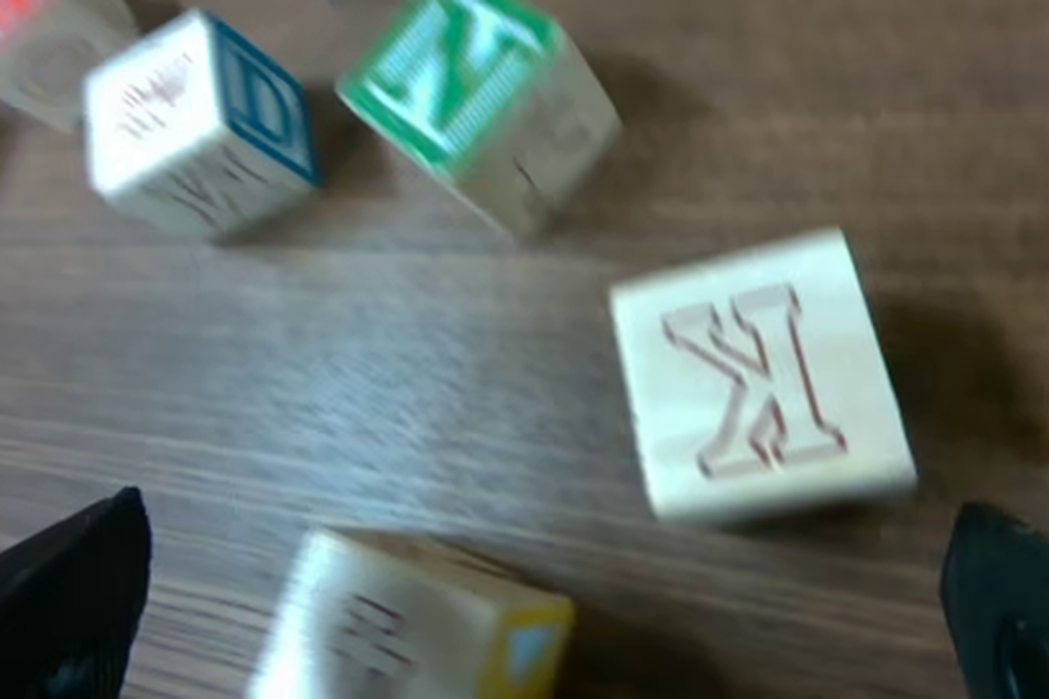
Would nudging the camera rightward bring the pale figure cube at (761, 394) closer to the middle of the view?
Yes.
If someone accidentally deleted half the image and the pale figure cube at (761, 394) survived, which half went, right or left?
Left.
